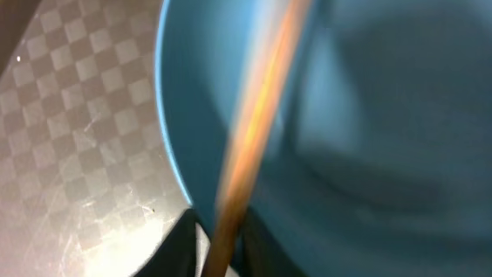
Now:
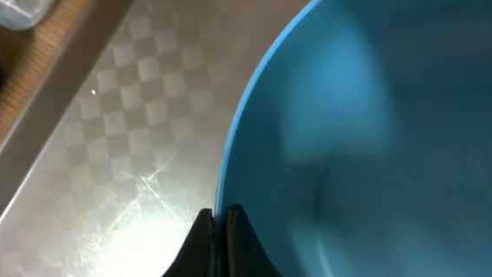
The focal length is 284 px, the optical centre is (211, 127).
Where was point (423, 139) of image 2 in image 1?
[346, 66]
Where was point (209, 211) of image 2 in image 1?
on the gripper
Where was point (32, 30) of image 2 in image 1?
out of view
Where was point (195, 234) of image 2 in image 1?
on the gripper
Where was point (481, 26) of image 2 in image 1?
out of view
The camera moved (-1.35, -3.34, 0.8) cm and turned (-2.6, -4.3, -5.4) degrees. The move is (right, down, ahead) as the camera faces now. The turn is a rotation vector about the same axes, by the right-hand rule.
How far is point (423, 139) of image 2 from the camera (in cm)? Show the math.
Match in image 1: (346, 66)
Lens distortion: small
Corrected for the turn = (346, 66) rotated by (2.6, 4.3, 5.4) degrees = (381, 64)
Shift in y = 64 - 139 = -75 px
Pixels from centre = 64 - 127 = -63 px
Depth = (focal length * move down - pixels from centre * move ahead) / shift = (284 * (-3.34) - (-63) * 0.8) / (-75) = (-948.56 - (-50.4)) / (-75) = -898.16 / (-75) = 12.0 cm
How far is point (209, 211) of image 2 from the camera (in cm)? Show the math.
Match in image 1: it moves with the camera, so can't triangulate
Estimated depth ~ 8.9 cm
